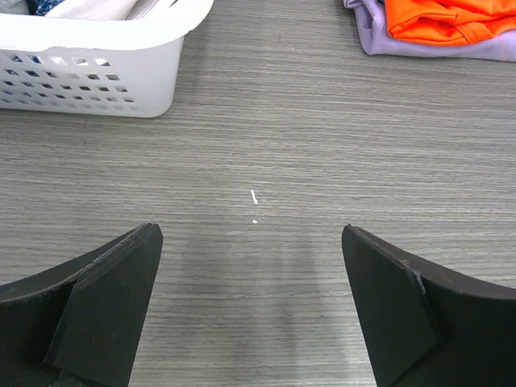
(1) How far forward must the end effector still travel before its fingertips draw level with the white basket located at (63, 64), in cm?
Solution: 7.3 centimetres or so.
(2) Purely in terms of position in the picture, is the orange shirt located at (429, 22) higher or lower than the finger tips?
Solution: In the picture, the orange shirt located at (429, 22) appears higher than the finger tips.
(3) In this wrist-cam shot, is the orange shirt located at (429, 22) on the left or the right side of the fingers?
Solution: Confirmed: right.
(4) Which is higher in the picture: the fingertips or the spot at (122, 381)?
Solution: The fingertips are higher in the picture.
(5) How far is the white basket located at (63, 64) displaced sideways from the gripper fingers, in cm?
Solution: 9.6 centimetres to the left.
